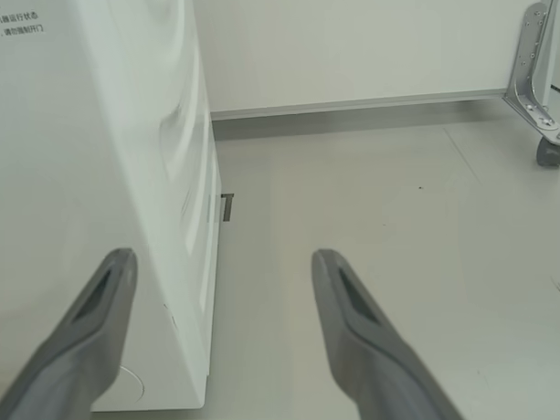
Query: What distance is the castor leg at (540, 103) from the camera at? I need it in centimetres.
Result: 87.3 centimeters from the camera.
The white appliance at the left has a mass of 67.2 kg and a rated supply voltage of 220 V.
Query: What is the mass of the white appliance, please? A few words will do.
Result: 67.2 kg
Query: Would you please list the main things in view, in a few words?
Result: White appliance, gripper fingers, floor, white wall or panel, metal leg with castor
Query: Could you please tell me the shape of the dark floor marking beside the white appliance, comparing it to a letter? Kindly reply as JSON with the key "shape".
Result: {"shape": "L-shaped"}
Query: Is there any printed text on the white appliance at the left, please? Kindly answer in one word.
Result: Yes
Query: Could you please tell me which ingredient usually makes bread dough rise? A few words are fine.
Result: Yeast
